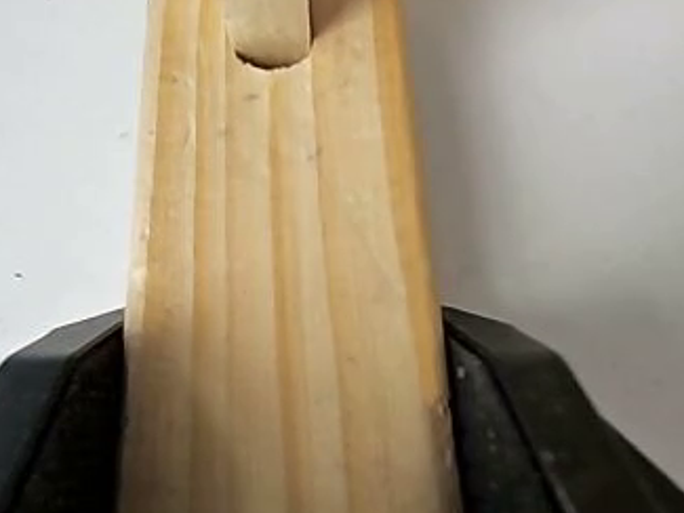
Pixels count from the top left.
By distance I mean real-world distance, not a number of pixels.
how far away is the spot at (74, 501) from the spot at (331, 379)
roughly 3.2 cm
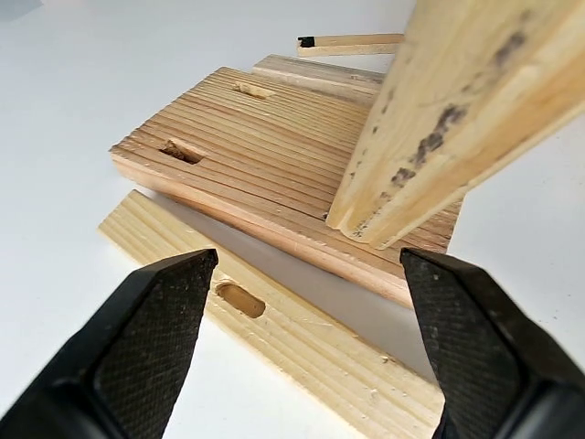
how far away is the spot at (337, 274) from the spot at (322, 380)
roughly 6.1 cm
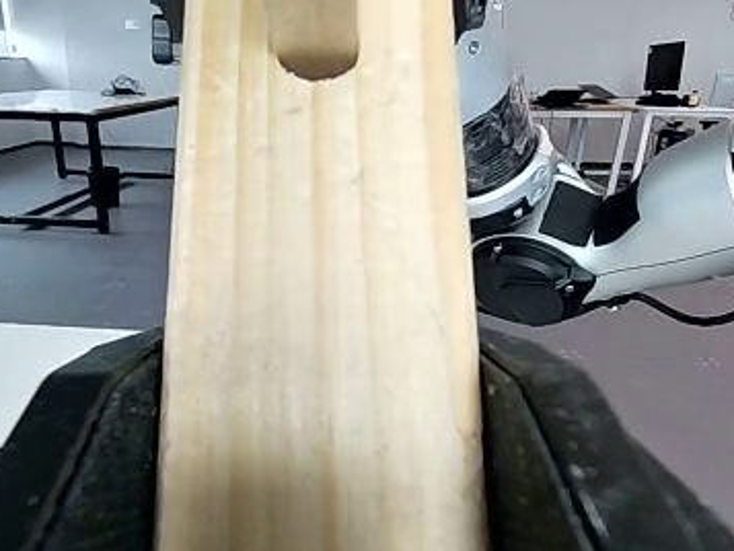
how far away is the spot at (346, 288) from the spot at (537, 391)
roughly 2.5 cm
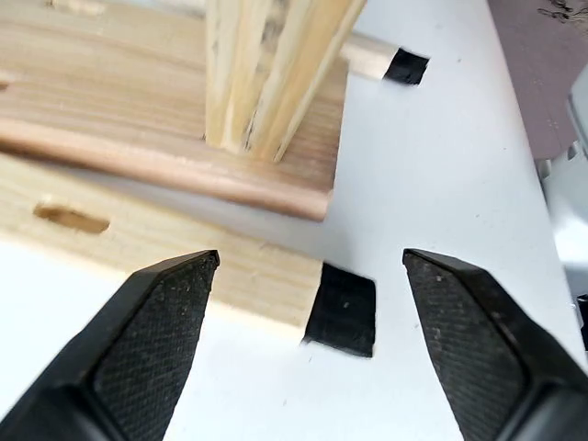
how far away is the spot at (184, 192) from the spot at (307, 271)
roughly 8.1 cm
